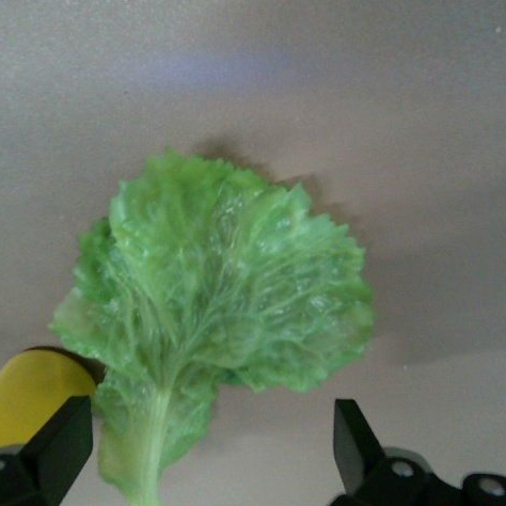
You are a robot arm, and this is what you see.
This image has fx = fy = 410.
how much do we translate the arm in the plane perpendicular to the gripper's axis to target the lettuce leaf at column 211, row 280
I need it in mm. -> The lateral and vertical move bringing the gripper in line with the lettuce leaf at column 211, row 280 is 1mm to the left and 53mm up.
